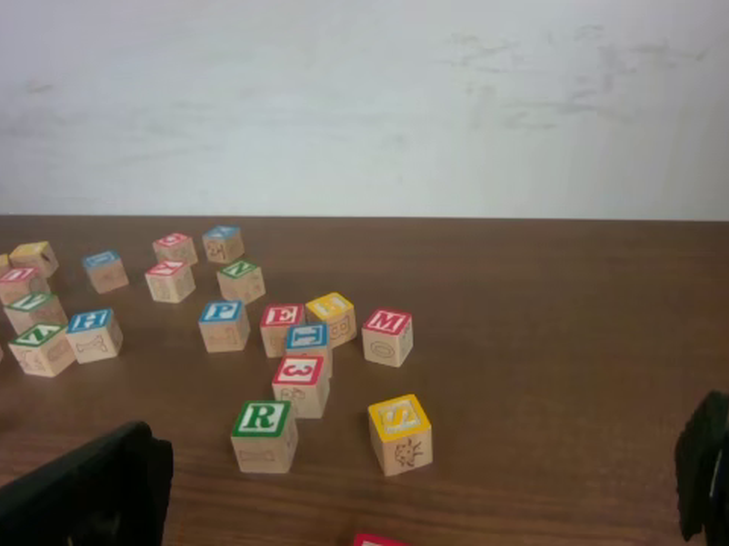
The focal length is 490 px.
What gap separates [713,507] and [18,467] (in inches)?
15.08

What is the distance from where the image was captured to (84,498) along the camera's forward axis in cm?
7.3

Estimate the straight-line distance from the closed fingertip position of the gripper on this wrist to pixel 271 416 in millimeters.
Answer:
224

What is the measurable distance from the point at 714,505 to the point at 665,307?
0.398 metres

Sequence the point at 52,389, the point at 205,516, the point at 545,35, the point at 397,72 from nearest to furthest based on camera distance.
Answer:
the point at 205,516, the point at 52,389, the point at 545,35, the point at 397,72

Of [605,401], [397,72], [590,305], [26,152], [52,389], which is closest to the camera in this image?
[605,401]

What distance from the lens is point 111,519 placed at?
8.1 centimetres

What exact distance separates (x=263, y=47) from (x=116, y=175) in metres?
0.282

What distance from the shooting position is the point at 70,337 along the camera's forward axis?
406 millimetres

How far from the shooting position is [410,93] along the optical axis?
0.559 meters

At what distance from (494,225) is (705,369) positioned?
295 millimetres

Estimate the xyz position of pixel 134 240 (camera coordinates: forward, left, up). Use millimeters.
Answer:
(634, 286, 41)

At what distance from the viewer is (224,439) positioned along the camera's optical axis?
332mm

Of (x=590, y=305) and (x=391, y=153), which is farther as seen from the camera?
(x=391, y=153)

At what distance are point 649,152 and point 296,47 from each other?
1.369 feet

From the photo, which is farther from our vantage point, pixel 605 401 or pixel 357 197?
pixel 357 197

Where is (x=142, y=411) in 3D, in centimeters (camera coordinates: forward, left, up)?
(36.2, 15.8, -9.9)

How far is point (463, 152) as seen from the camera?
1.903ft

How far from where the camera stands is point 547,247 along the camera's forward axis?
1.744 feet

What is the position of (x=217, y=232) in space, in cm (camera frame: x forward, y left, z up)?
(55.8, 16.1, 4.5)

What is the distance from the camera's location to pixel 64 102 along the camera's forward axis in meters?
0.650

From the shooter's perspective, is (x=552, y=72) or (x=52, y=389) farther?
(x=552, y=72)

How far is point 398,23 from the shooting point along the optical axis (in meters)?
0.525

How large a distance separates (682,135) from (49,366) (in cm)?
65.4

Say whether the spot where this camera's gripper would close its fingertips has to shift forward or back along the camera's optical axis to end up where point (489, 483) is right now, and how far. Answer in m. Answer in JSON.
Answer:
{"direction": "forward", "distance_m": 0.187}

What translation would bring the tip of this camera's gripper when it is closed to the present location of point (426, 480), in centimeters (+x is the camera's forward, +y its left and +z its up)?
(19.4, -3.0, -8.8)

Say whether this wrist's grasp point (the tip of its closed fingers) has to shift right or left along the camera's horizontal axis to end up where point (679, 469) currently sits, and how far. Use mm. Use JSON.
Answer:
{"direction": "right", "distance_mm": 54}
